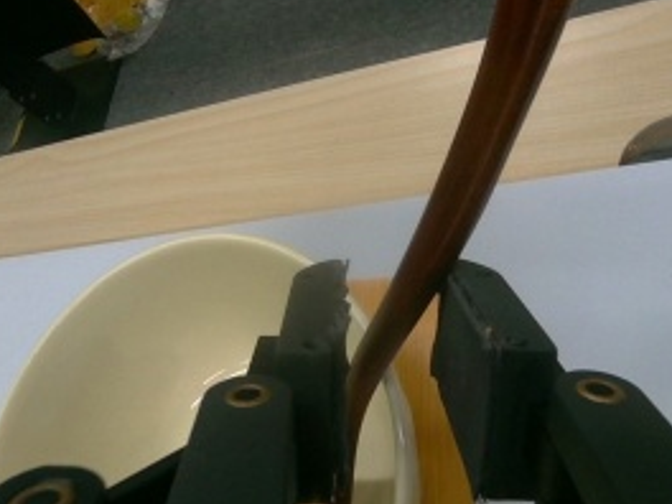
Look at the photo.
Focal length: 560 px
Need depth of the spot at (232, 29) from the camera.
138.2 centimetres.
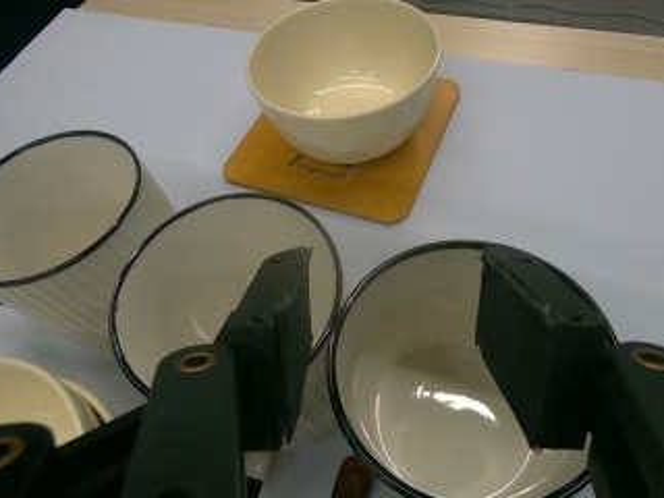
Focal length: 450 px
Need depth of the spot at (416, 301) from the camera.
18.6 centimetres.
